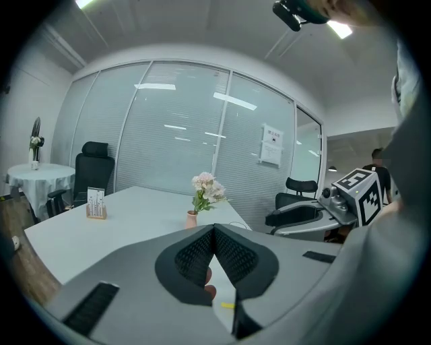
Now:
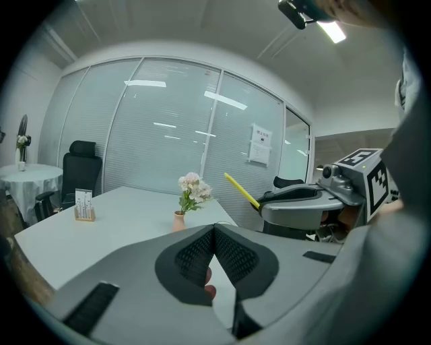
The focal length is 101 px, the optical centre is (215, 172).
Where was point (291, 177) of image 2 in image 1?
[303, 178]
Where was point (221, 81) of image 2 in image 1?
[231, 82]
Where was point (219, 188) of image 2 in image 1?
[231, 189]
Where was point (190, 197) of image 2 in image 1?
[204, 197]
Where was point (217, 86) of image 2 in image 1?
[227, 87]
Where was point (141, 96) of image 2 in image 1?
[152, 99]
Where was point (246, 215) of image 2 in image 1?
[257, 215]
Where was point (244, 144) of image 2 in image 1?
[256, 145]
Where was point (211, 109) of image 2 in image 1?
[221, 110]
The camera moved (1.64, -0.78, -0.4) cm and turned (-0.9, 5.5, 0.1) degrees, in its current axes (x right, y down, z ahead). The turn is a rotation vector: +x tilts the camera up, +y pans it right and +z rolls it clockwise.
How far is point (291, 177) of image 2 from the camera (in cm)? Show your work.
Match in image 1: (303, 178)
Lens distortion: too large to triangulate
Depth by eye ≈ 154.8 cm
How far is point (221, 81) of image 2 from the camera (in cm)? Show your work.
Match in image 1: (231, 82)
Lens distortion: too large to triangulate
Depth by eye ≈ 105.5 cm
